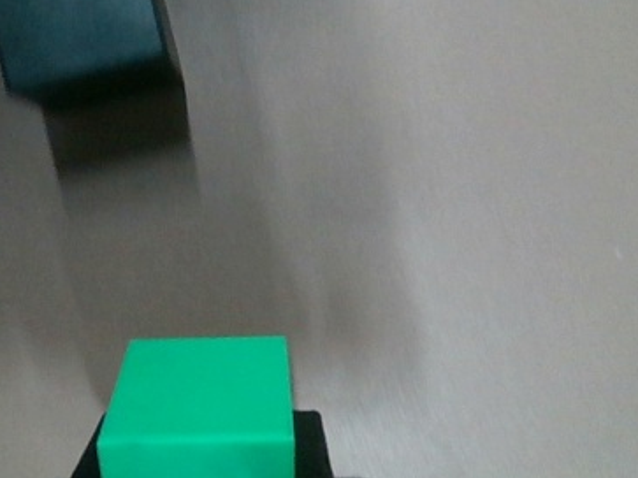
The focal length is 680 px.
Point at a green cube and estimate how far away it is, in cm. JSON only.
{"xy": [199, 426], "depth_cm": 11.3}
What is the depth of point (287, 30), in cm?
17.3
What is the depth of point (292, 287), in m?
0.175
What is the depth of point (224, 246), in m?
0.174
